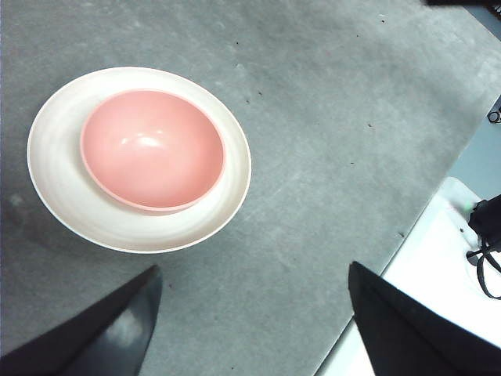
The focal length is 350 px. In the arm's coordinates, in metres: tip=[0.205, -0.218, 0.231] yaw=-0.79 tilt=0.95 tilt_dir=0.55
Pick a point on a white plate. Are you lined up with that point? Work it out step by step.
White plate: pixel (55, 189)
Going straight down, the gripper lands at: (182, 355)
Offset right in the image ≈ -0.116 m
Offset up in the image ≈ 0.109 m
Image right, in the arm's axes = (cos(yaw), sin(yaw)) = (cos(-0.79), sin(-0.79)) = (0.704, -0.710)
Image up, in the arm's axes = (-sin(yaw), cos(yaw)) = (0.710, 0.704)
Move = offset right · image right + offset up · image up = -0.116 · (0.704, -0.710) + 0.109 · (0.710, 0.704) = (-0.004, 0.159) m
Goal = tip + move = (0.205, -0.218) + (-0.004, 0.159) = (0.201, -0.059) m
Distance to move = √((-0.004)² + 0.159²) = 0.159 m
Lined up (within 0.02 m)? 0.159 ≥ 0.02, so no
